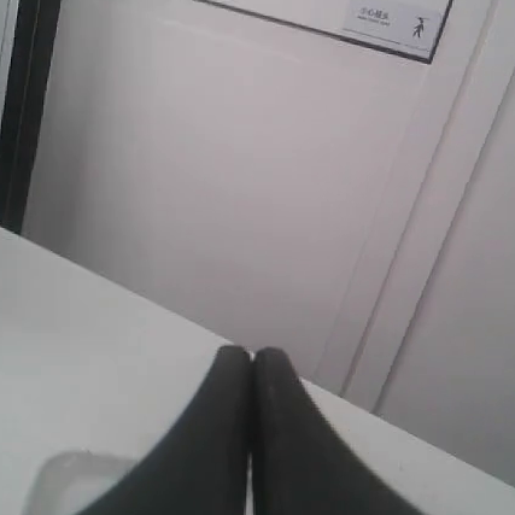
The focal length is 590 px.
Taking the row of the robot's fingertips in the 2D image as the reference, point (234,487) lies below it.
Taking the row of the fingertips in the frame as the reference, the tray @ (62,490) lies below it.
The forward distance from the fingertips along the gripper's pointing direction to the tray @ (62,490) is 232 mm.
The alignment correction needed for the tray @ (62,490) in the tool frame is 130 mm to the left and 244 mm down.
